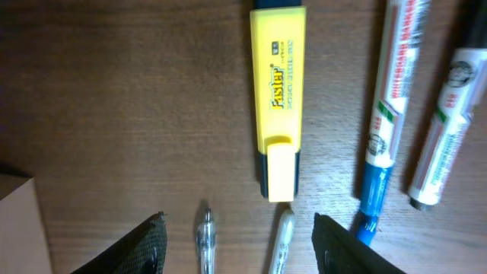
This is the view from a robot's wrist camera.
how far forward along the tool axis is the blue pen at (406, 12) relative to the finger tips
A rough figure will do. 5 centimeters
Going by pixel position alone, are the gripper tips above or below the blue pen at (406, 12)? below
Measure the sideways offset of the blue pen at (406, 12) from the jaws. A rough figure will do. right: 7 centimeters
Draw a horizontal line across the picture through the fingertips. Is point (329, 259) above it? no
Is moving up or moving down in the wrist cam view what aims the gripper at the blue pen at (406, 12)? up
